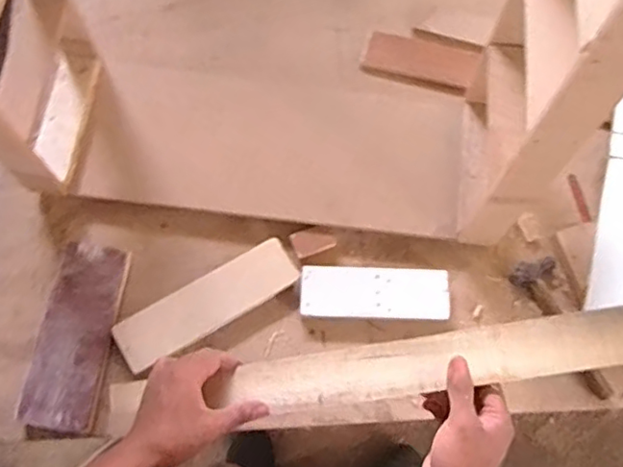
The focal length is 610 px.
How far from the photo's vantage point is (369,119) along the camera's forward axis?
84.8 centimetres

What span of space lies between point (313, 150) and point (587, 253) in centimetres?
38.1

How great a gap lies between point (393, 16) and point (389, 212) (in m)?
0.308

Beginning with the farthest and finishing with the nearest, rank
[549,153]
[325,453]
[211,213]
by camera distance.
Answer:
[325,453] > [211,213] > [549,153]

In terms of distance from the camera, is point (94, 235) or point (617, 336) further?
point (94, 235)

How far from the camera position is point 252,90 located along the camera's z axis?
856 millimetres

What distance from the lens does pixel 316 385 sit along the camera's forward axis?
0.600 m

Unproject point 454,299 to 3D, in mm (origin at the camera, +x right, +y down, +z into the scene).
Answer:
(185, 85, 786)

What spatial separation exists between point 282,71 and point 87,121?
277 mm

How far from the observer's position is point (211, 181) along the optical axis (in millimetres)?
817

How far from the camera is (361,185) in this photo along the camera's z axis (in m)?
0.817

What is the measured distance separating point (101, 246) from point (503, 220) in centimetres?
49.6

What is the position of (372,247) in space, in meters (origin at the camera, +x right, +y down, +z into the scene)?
(0.080, 0.018, 0.793)

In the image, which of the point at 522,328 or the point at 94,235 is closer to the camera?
the point at 522,328

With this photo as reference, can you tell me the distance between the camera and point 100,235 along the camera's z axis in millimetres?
779

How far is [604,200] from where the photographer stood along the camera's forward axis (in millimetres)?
800

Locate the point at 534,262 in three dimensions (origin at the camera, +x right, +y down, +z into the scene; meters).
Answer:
(0.284, 0.037, 0.773)

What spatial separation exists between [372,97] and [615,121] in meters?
0.331

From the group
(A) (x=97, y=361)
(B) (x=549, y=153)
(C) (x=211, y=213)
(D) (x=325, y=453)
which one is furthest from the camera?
(D) (x=325, y=453)

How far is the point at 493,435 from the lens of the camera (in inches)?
21.21

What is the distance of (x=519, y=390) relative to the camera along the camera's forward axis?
0.750 m

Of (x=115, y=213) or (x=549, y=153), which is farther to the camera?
(x=115, y=213)

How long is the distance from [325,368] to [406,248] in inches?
9.71
